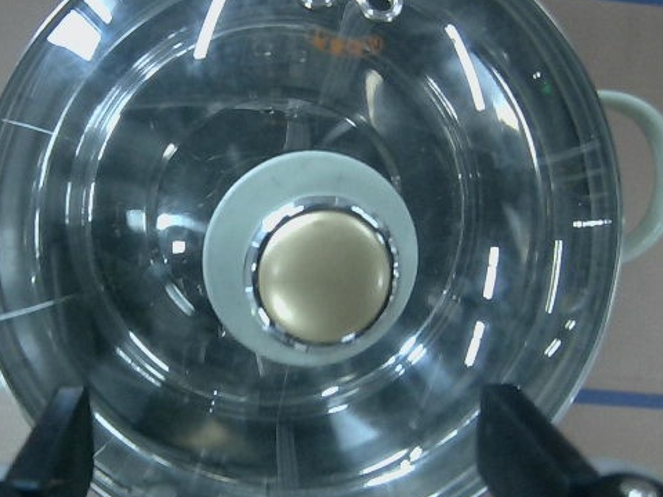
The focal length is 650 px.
Edge to edge, the brass knob at (x=325, y=269) spans 38 millimeters.
